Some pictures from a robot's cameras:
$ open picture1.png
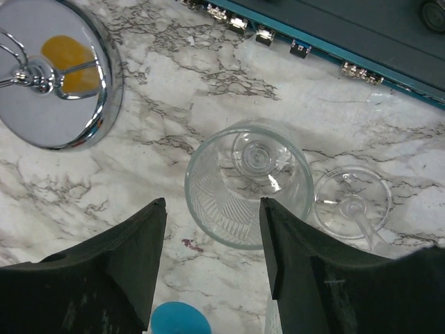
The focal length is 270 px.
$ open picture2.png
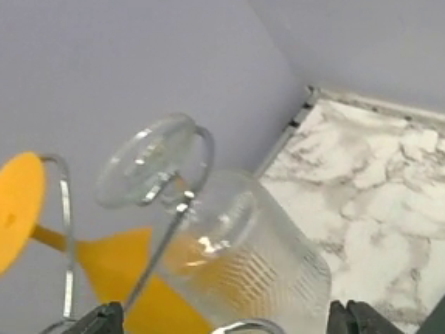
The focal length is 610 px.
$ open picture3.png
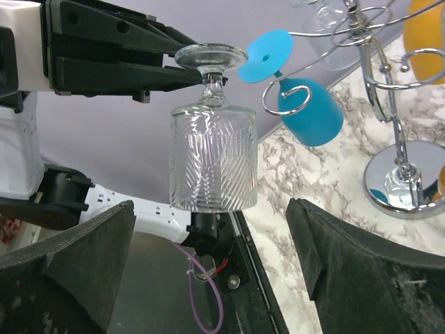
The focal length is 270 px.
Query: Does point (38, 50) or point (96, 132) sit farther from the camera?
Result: point (96, 132)
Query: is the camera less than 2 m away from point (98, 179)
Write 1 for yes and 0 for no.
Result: 1
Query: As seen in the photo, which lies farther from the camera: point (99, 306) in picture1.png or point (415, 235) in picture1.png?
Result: point (415, 235) in picture1.png
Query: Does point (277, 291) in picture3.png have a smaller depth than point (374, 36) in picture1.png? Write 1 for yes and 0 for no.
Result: 0
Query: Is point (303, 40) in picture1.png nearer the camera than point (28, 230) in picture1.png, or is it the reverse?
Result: point (303, 40) in picture1.png
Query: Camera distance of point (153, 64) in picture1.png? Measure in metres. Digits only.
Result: 0.250
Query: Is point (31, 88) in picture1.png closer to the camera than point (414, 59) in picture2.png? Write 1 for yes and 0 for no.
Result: 1
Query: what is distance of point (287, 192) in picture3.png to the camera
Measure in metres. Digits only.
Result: 0.621
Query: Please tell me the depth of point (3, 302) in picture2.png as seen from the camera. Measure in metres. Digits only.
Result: 0.652
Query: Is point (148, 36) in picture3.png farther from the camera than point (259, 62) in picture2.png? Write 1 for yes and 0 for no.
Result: 0
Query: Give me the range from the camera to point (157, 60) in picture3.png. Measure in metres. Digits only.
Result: 0.217
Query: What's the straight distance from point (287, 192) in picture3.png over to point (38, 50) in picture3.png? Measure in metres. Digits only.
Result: 0.529
